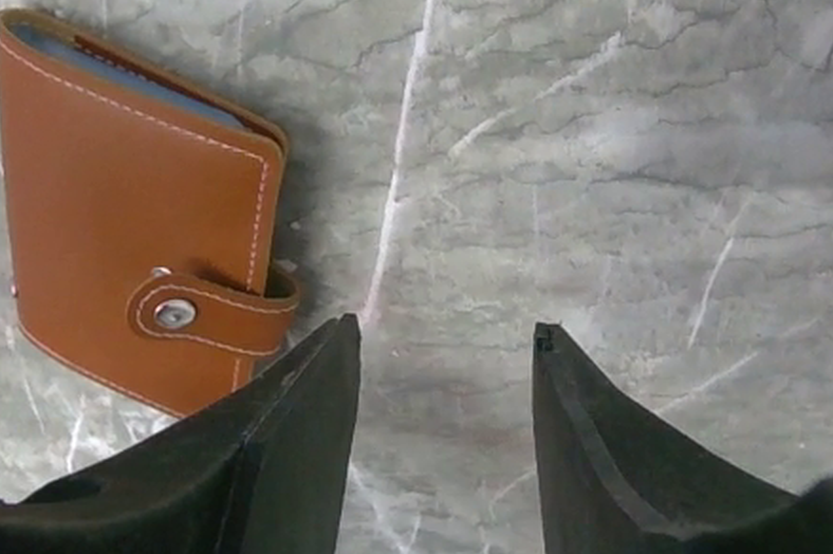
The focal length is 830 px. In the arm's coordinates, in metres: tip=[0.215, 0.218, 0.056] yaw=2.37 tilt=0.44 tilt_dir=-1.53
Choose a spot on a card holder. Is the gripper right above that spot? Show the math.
Card holder: pixel (141, 160)
Where the gripper would land: (517, 205)
Error right in the image ≈ -0.083 m
Error up in the image ≈ 0.009 m
Image right, in the arm's axes = (cos(yaw), sin(yaw)) = (cos(2.37), sin(2.37)) = (-0.717, 0.697)
Image up, in the arm's axes = (-sin(yaw), cos(yaw)) = (-0.697, -0.717)
Move = error right × image right + error up × image up = -0.083 × (-0.717, 0.697) + 0.009 × (-0.697, -0.717) = (0.053, -0.064) m
New position = tip + move = (0.215, 0.218) + (0.053, -0.064) = (0.268, 0.154) m
Length of the move = √(0.053² + (-0.064)²) = 0.083 m
Lined up (within 0.02 m)? 0.083 ≥ 0.02, so no
